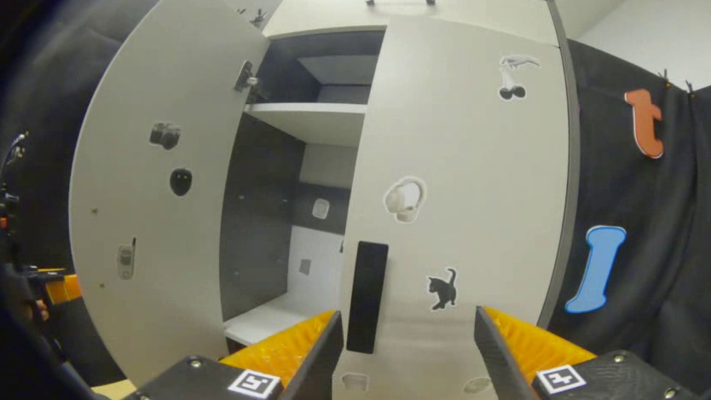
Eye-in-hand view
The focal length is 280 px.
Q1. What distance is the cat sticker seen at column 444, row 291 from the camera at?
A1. 26.6 cm

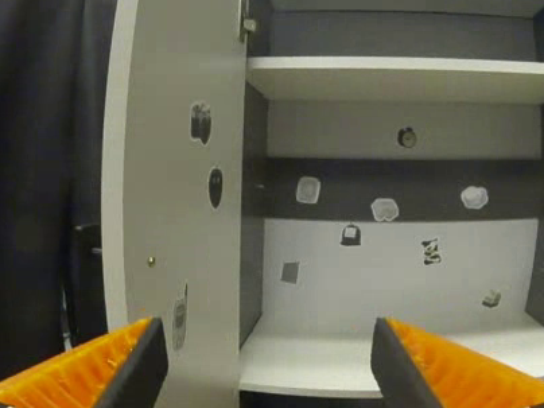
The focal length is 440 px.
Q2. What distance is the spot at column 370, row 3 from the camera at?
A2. 58.0 cm

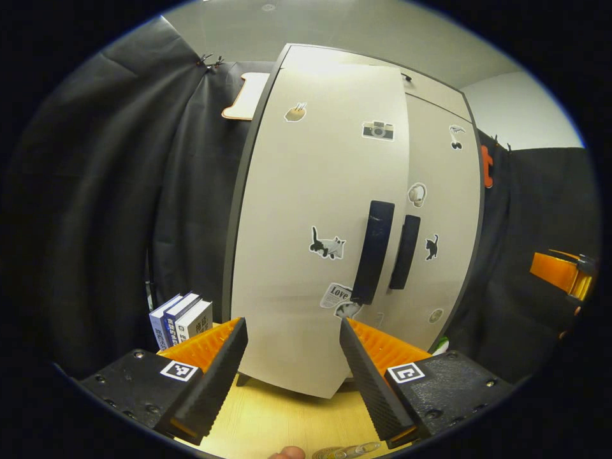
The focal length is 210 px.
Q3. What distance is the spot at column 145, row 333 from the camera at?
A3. 48.0 cm

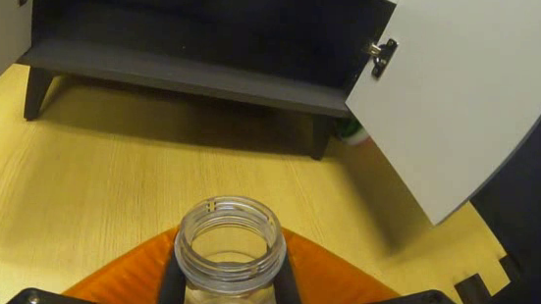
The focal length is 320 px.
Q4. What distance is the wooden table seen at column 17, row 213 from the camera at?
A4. 24.2 cm

